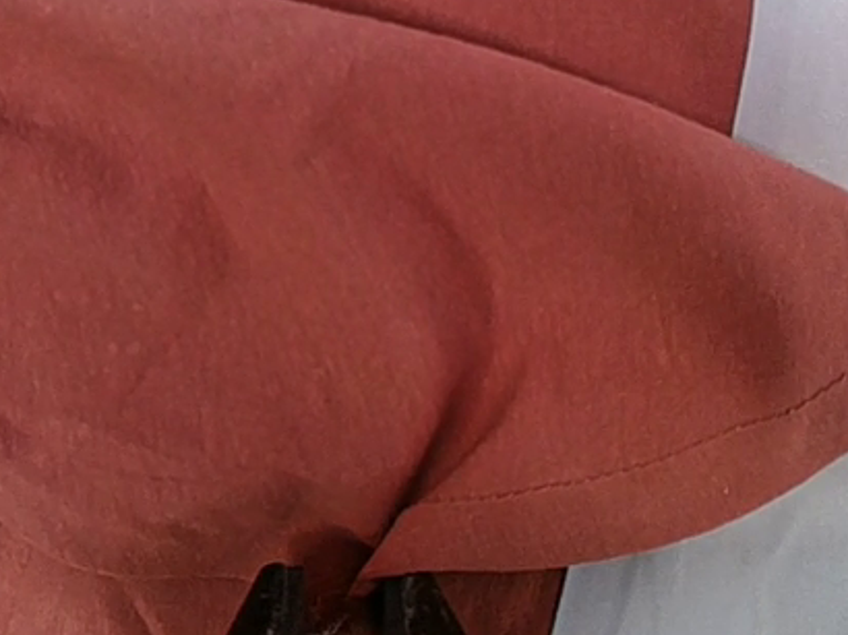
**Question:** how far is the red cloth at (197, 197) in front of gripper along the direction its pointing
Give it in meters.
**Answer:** Roughly 0.023 m

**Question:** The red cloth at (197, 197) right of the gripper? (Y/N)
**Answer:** N

